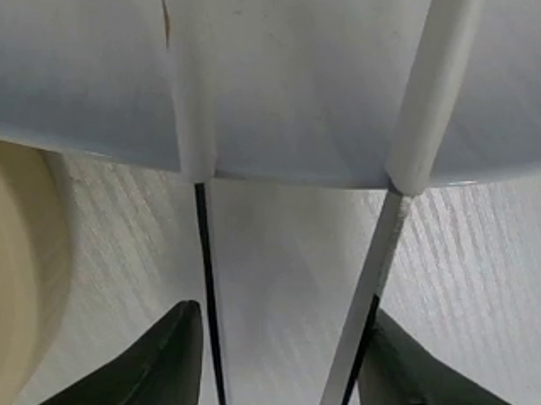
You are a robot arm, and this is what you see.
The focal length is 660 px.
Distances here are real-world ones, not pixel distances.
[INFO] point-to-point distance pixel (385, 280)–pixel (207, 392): 5.7 cm.
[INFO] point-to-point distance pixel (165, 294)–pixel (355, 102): 7.0 cm.
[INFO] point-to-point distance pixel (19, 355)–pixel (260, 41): 9.1 cm.
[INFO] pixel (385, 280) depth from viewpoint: 16.6 cm.
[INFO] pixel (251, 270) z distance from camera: 16.5 cm.
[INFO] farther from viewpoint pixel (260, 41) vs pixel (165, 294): Pixel (165, 294).
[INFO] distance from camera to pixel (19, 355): 15.5 cm.
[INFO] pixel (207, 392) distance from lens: 17.7 cm.
